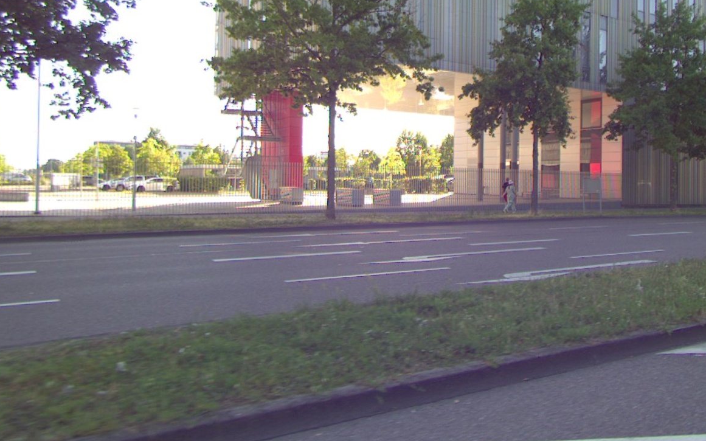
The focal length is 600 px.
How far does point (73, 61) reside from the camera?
52.3 feet

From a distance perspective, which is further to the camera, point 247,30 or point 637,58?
point 637,58

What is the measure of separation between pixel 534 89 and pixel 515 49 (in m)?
1.81

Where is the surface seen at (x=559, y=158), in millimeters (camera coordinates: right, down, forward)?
(15091, -4343, 42636)

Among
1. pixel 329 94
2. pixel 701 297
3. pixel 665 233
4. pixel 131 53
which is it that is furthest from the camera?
pixel 329 94

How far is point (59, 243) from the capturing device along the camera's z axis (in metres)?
14.3

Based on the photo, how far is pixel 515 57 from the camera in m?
22.9

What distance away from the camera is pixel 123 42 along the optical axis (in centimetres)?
1849

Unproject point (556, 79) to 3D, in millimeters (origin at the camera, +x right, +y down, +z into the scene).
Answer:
(8655, -5739, 24623)

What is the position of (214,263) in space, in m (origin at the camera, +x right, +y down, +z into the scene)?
(-2.32, 0.69, 10.39)

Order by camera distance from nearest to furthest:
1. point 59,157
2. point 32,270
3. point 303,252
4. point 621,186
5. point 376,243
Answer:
1. point 32,270
2. point 303,252
3. point 376,243
4. point 59,157
5. point 621,186

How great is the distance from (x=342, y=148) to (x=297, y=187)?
128ft

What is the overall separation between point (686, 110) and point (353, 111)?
58.3 ft

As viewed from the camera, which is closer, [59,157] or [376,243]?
[376,243]

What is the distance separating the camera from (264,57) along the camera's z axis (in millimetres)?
19623

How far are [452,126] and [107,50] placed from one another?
39725mm

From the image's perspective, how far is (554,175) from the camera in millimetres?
35553

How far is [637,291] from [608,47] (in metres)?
36.0

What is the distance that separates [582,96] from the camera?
133ft

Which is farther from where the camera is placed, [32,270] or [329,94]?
[329,94]

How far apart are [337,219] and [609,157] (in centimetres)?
2642

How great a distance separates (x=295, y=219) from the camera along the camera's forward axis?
1947 cm

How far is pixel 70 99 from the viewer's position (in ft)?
60.6
